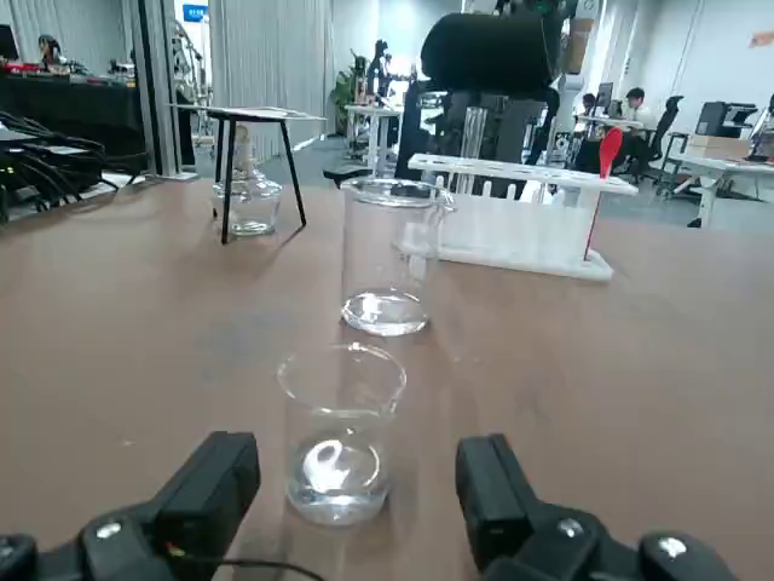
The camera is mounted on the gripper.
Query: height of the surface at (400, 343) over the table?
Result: 0.0 centimetres
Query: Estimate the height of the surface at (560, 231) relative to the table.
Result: 3.8 centimetres
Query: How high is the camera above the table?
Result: 16.7 centimetres
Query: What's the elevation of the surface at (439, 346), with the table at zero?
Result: 0.0 centimetres
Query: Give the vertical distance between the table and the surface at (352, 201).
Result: 9.1 centimetres
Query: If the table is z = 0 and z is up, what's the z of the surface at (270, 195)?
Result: 4.2 centimetres
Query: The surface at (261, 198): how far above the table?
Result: 4.0 centimetres
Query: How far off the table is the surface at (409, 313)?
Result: 1.6 centimetres
